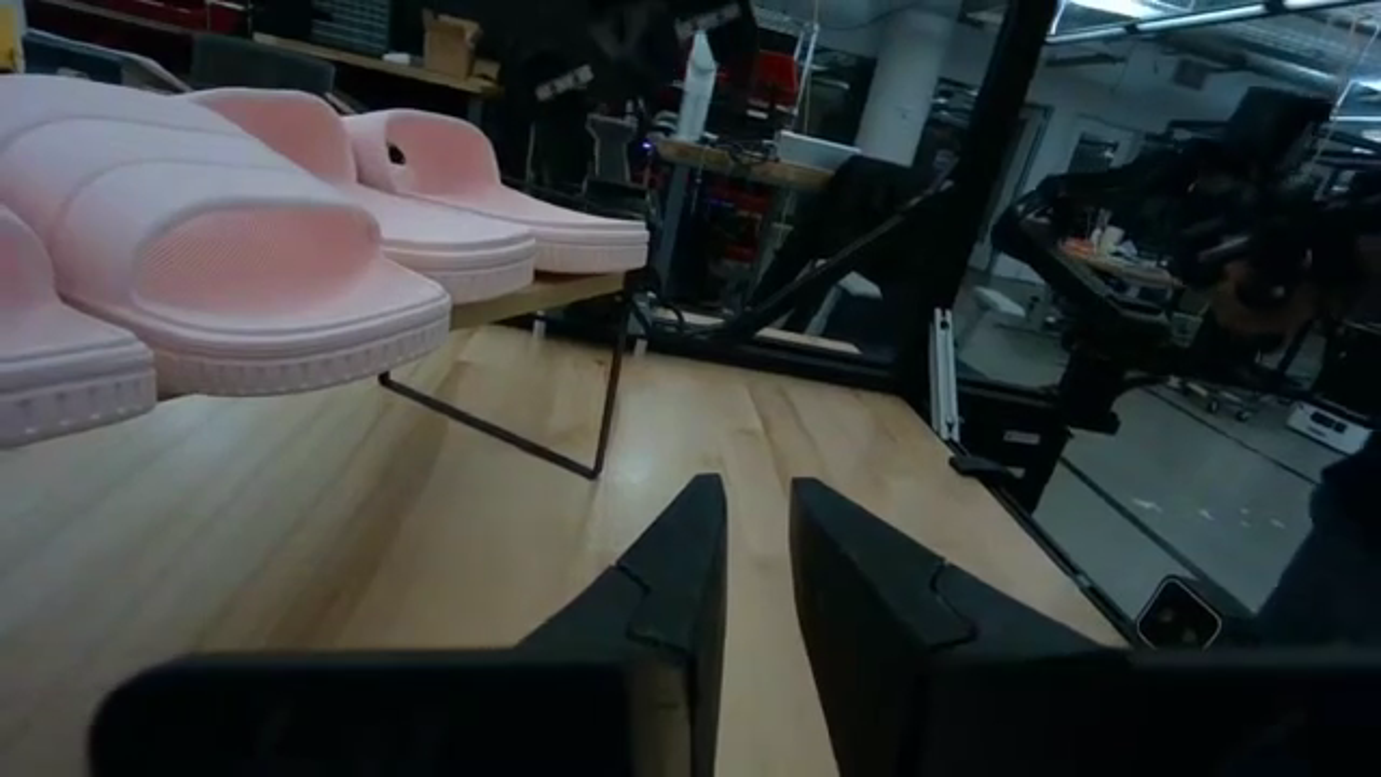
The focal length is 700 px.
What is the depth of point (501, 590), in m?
0.354
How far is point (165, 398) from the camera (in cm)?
17.8
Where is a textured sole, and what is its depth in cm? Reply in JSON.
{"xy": [46, 411], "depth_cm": 14.2}
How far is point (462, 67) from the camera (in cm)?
401.0
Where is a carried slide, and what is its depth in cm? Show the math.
Location: (467, 249)
Endpoints: (214, 91), (523, 286)
Size in pixels = √((523 − 214)² + (286 − 91)²) = 365 px
True size ≈ 15.5 cm
Depth = focal length × true size / size in pixels = 700 × 15.5 / 365 = 29.7 cm
